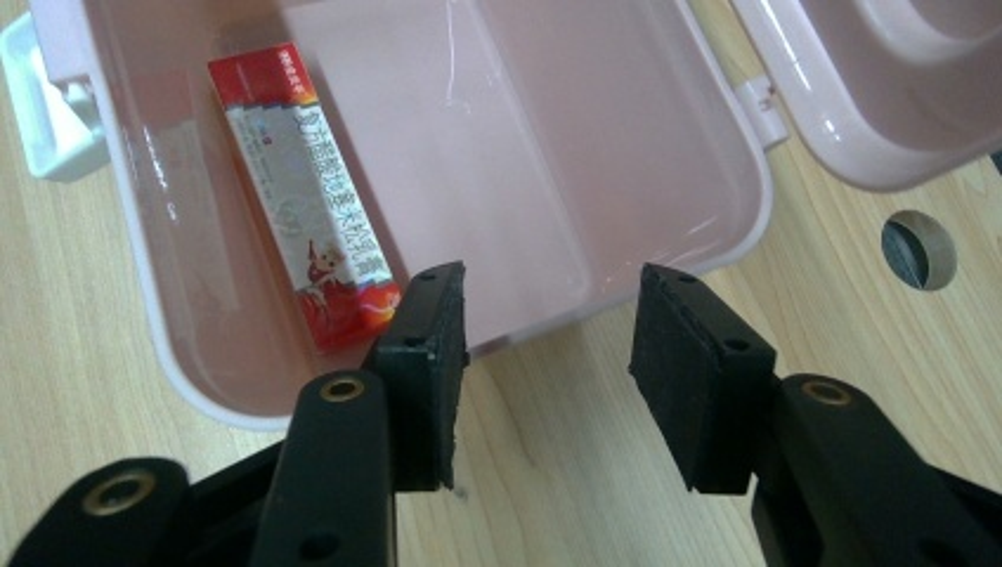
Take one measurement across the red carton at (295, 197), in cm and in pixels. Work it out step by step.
True size: about 3.7 cm
Edge pixels: (266, 210), (347, 177)
Apparent size = sqrt((347 - 266)^2 + (210 - 177)^2) = 87 px
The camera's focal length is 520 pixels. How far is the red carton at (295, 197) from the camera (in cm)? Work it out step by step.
Distance from the camera = focal length * true size / apparent size = 520 * 3.7 / 87 = 22.1 cm
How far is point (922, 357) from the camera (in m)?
0.286
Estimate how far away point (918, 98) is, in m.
0.121
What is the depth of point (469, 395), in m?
0.240
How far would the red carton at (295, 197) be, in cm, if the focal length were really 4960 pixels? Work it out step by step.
Distance from the camera = focal length * true size / apparent size = 4960 * 3.7 / 87 = 210.9 cm
